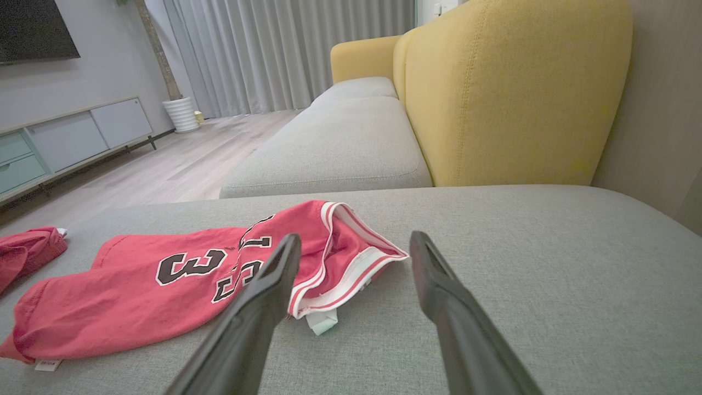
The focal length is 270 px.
Question: Which lies at a shorter distance from the camera: point (399, 223) or point (275, 66)?
Answer: Point (399, 223)

Question: Which lies at a shorter distance from the camera: point (572, 253) or point (412, 130)?
Answer: Point (572, 253)

Question: Which lies at a shorter distance from the camera: point (293, 204) or point (313, 233)?
Answer: Point (313, 233)

Question: What depth would a depth sensor at the camera report for point (429, 357)? Use metres.
Answer: 0.217 meters

Question: How far does point (275, 66) sit from point (412, 130)? Use metres.
Answer: 3.310 meters

